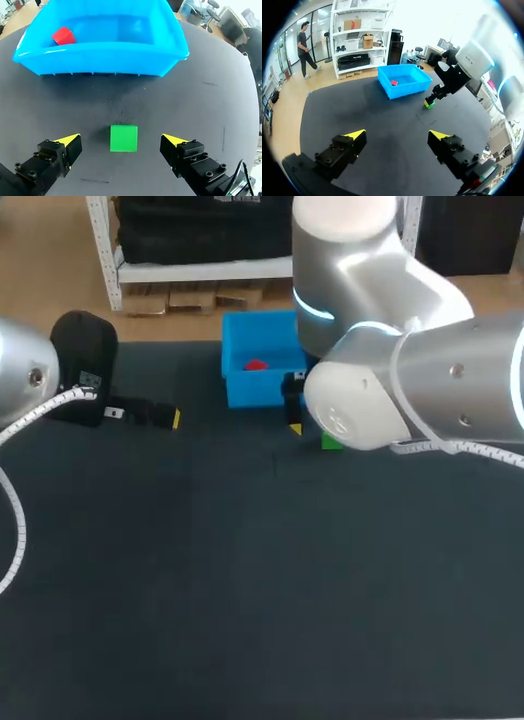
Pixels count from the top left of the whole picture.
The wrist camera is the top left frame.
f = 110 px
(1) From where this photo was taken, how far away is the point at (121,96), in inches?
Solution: about 6.1 inches
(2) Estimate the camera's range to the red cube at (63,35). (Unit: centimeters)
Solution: about 13.2 centimeters
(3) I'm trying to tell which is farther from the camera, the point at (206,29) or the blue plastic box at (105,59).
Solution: the point at (206,29)
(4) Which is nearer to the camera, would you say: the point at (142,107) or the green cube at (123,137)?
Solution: the green cube at (123,137)
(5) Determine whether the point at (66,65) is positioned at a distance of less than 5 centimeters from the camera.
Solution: no
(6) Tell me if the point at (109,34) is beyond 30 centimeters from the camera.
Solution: no
